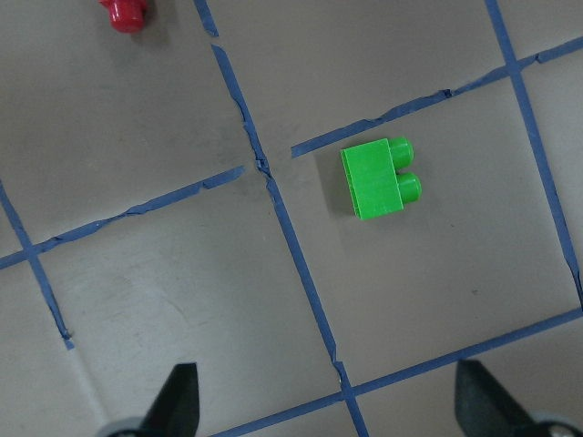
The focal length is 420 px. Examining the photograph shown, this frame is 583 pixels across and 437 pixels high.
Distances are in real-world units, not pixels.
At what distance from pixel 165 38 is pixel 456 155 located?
0.923ft

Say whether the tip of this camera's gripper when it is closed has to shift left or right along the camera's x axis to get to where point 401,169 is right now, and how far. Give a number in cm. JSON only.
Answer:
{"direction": "right", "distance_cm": 8.6}

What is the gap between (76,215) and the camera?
39.6 cm

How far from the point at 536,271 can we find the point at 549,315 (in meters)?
0.04

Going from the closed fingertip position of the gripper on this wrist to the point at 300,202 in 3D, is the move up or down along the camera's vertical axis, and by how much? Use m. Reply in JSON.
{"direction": "up", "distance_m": 0.072}

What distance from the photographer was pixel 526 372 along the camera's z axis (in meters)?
0.41

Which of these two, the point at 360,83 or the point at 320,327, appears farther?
the point at 320,327

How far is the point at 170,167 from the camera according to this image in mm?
390

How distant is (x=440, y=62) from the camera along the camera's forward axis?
1.230 ft

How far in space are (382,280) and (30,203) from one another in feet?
1.11

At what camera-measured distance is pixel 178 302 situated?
0.41 m

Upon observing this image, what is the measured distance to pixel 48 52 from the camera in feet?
1.24

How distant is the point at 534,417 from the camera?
413 millimetres

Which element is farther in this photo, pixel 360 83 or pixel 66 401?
pixel 66 401

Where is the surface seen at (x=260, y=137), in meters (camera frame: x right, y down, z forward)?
(-0.030, -0.074, 0.385)

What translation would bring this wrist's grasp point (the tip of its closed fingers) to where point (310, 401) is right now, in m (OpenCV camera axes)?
(0.005, 0.122, 0.255)

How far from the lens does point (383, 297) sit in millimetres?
401

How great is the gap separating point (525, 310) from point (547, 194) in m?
0.11

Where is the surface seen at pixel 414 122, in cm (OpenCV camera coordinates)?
(10.8, -8.7, 38.1)

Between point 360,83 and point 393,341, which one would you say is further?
point 393,341

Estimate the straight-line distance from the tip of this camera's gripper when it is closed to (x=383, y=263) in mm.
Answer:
248

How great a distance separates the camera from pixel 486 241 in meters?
0.39

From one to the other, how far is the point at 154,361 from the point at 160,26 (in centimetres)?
31.3

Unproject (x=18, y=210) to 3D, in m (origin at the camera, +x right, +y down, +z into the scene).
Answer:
(-0.258, -0.007, 0.397)

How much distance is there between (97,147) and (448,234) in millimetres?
334
